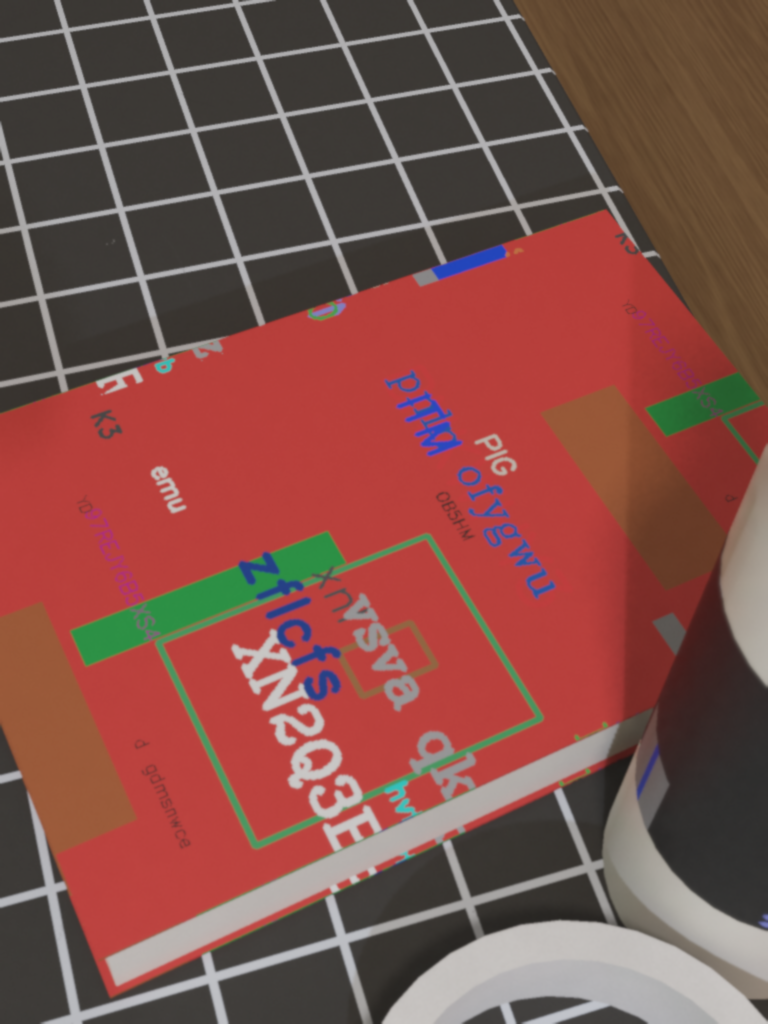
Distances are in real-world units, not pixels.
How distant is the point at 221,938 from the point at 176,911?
25 mm

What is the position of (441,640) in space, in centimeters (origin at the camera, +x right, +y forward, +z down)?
(1.3, 34.1, 2.9)

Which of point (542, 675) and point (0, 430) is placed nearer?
point (542, 675)

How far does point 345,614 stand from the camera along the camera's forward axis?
0.34 metres

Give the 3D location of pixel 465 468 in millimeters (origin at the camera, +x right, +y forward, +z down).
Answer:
(20, 369, -11)

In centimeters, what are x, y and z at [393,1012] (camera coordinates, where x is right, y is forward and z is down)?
(0.2, 29.3, 9.8)

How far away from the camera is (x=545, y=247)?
41.4cm

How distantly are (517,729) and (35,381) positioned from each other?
0.17 meters

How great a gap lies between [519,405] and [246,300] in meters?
0.10

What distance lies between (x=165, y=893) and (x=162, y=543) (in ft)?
0.28

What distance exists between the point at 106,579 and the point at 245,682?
0.04 m

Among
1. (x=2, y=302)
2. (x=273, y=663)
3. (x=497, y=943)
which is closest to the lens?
(x=497, y=943)

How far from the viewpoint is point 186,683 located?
33.1 centimetres

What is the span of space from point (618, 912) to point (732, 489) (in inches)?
4.23

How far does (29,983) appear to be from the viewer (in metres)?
0.32

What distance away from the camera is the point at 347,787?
31.9 cm

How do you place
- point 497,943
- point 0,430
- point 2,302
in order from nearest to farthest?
point 497,943, point 0,430, point 2,302

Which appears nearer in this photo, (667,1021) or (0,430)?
(667,1021)

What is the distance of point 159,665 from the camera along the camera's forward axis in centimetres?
33.3

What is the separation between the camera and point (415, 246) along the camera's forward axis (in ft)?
1.47

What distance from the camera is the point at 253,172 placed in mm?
461

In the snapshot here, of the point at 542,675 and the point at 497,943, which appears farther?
the point at 542,675

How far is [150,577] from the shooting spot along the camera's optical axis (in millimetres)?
347
